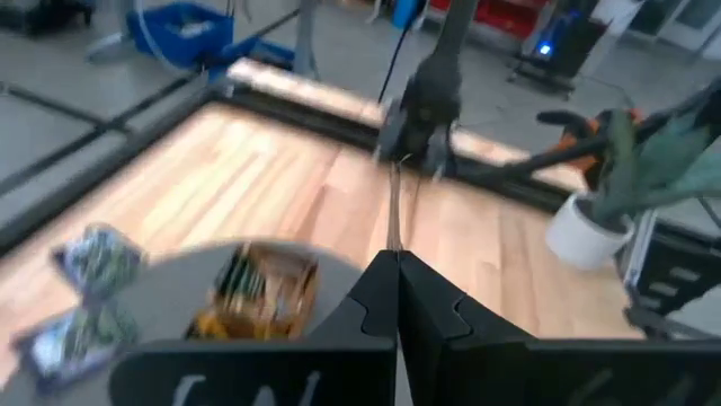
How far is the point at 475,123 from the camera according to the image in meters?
2.72

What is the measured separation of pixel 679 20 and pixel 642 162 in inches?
212.78

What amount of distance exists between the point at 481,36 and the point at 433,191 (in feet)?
13.60

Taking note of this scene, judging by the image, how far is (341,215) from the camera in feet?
1.67

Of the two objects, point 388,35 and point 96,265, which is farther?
point 388,35

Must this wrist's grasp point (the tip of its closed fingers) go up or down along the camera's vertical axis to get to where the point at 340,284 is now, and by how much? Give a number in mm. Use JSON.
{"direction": "down", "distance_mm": 72}

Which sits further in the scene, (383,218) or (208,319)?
(383,218)

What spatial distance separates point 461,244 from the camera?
523mm

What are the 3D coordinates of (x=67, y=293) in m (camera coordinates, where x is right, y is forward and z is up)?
(-0.286, 0.347, -0.084)

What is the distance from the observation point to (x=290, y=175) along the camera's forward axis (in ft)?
1.79

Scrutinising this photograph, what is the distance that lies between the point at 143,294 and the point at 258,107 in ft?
1.26

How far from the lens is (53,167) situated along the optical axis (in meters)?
1.54

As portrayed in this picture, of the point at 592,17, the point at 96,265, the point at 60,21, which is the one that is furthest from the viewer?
the point at 592,17

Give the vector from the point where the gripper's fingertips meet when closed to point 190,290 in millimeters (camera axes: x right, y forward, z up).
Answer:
(-189, 267, -68)

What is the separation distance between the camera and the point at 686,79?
4.84 meters

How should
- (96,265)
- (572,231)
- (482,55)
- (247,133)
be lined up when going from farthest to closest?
(482,55) > (247,133) > (572,231) > (96,265)

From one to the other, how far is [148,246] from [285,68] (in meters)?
2.11

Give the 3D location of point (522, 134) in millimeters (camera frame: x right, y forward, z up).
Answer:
(1198, 2742, 540)

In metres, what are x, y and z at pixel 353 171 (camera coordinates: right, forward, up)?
(-0.017, 0.589, 0.055)

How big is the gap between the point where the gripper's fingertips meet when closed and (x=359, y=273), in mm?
337

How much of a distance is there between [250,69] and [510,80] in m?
3.40

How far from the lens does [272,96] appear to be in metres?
0.67

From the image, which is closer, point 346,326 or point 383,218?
point 346,326

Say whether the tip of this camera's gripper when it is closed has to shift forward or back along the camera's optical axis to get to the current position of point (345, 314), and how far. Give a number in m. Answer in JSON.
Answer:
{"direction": "back", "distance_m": 0.042}

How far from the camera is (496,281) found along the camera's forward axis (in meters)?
0.49

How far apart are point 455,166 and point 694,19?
214.69 inches

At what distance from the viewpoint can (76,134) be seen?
5.619 feet
